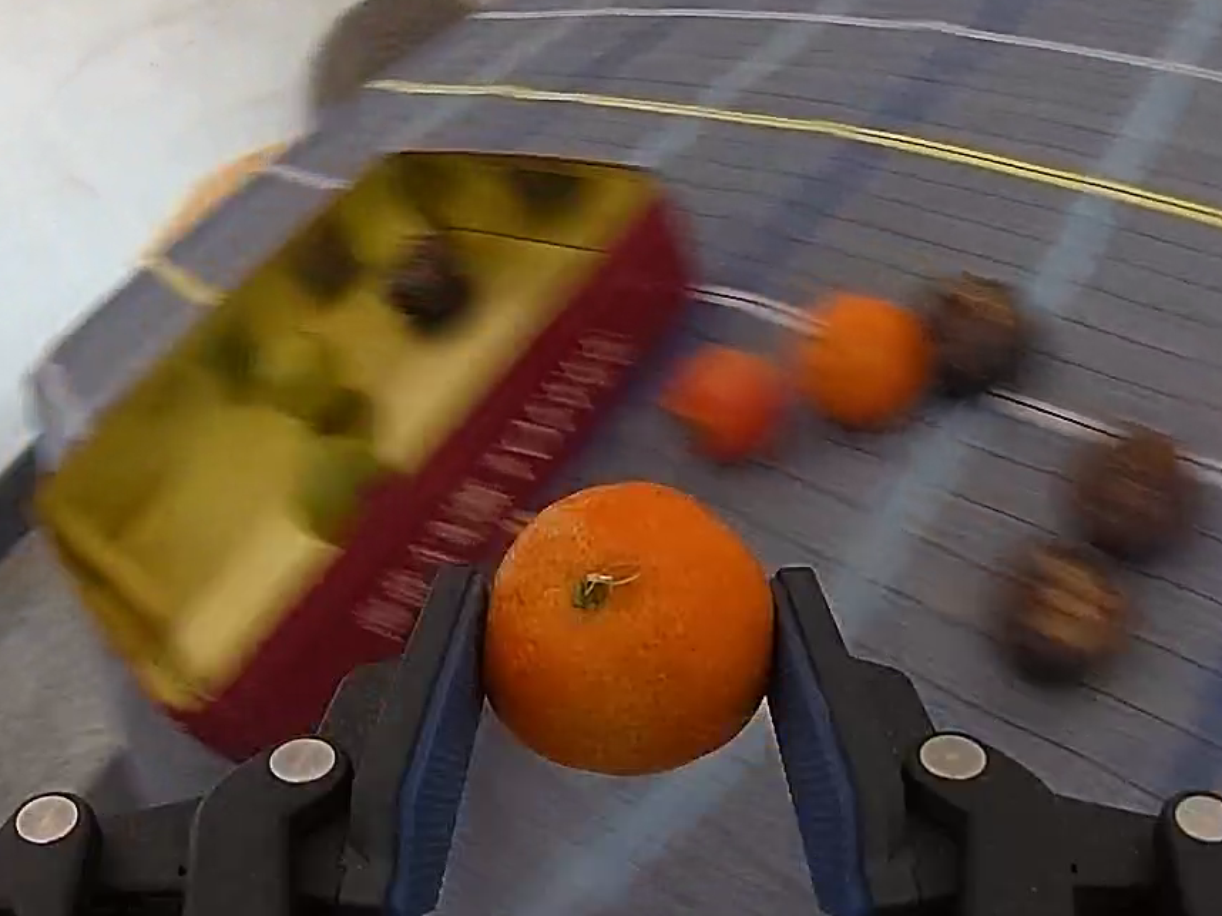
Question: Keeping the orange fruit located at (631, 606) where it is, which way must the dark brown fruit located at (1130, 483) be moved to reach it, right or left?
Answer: left

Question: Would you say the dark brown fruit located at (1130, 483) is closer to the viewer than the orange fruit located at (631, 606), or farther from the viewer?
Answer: farther

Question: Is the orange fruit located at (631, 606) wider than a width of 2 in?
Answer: no

